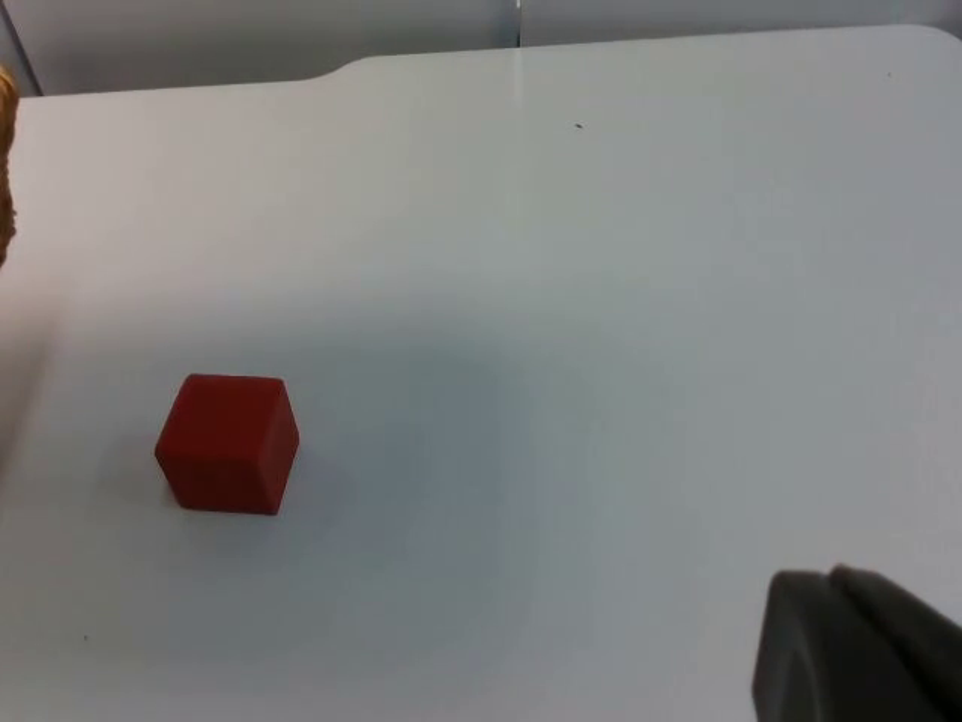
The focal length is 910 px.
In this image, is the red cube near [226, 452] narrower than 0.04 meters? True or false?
false
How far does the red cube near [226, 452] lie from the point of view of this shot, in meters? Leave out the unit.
0.425
